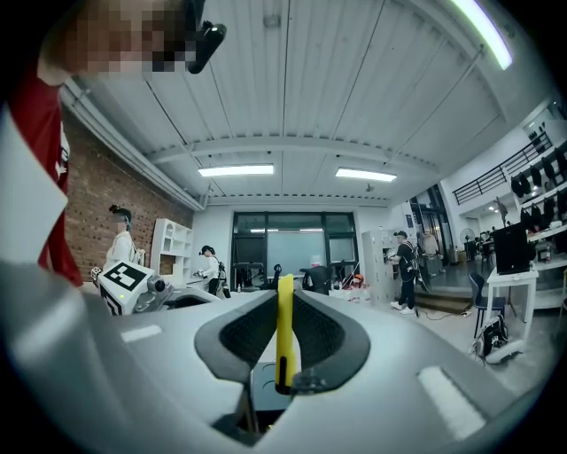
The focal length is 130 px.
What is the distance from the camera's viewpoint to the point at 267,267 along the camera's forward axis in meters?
3.31

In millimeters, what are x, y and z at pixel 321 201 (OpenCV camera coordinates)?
(937, -604, 3434)

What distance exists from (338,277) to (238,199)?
3358 mm

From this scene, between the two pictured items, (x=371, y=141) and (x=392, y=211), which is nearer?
(x=371, y=141)

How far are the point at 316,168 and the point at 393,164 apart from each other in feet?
4.99

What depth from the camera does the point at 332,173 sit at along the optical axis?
2.50 metres

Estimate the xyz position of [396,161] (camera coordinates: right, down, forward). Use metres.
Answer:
(1.851, -1.049, 1.738)

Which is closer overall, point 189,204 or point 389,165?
point 389,165

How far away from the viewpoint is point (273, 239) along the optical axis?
3.52m

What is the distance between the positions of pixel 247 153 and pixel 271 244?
2.26 meters

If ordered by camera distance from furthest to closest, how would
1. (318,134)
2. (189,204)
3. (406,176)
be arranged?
(189,204) > (406,176) > (318,134)

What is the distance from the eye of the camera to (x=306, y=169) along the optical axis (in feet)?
7.97

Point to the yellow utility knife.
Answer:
(285,332)

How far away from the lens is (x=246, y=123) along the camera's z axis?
1.44 meters

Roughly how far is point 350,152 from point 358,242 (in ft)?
8.19

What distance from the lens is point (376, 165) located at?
2.14 metres

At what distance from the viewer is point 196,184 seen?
269.4 centimetres

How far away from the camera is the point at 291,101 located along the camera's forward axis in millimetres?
1180
